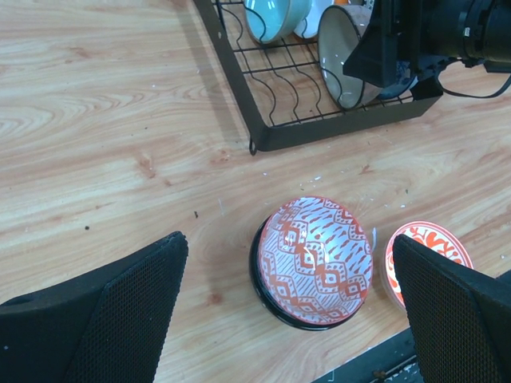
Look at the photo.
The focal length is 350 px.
Compared to 0.2 m, is the bowl at 292,251 wider?
Answer: No.
Where along the depth axis is the bowl at 292,251, counting from the camera?
Answer: 0.323 m.
